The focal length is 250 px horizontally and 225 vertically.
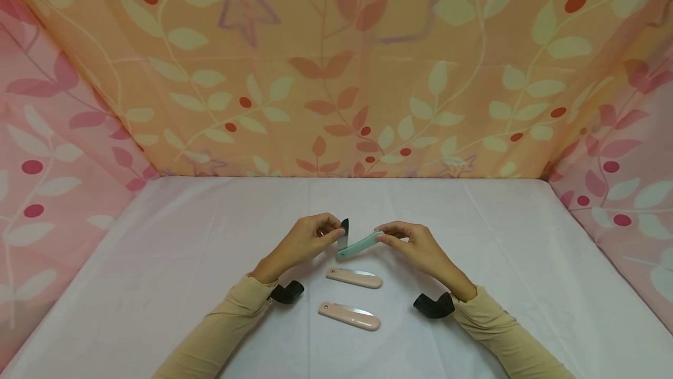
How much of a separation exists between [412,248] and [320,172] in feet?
1.080

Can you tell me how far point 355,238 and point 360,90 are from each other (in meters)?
0.315

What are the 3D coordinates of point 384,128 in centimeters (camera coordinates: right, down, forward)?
(10.0, -14.3, 52.5)

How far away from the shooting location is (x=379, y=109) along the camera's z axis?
48.4 centimetres

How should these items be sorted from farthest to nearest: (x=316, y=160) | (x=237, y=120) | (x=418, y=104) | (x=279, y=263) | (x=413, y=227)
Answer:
(x=316, y=160), (x=237, y=120), (x=418, y=104), (x=413, y=227), (x=279, y=263)

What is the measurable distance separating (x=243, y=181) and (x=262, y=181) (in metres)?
0.048

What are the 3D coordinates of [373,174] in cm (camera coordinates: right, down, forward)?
(9.2, -4.3, 63.2)

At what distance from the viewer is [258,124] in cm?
52.1

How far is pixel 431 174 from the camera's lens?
628 millimetres

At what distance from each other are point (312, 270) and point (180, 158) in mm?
433

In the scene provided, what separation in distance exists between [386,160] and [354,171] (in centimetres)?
8.5

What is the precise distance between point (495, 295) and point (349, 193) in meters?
0.359

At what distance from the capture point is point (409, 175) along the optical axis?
63.5 centimetres

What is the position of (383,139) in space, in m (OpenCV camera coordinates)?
(0.102, -0.122, 0.546)

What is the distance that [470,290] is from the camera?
340mm

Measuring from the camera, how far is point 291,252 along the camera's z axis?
1.184ft

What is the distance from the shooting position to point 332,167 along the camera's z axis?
0.612 meters

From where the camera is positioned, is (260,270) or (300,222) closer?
(260,270)

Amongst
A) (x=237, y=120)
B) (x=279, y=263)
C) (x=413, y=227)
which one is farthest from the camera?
(x=237, y=120)

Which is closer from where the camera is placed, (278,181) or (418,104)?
(418,104)

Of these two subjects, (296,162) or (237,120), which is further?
(296,162)

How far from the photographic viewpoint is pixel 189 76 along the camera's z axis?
1.457 feet

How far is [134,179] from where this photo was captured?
0.575 metres
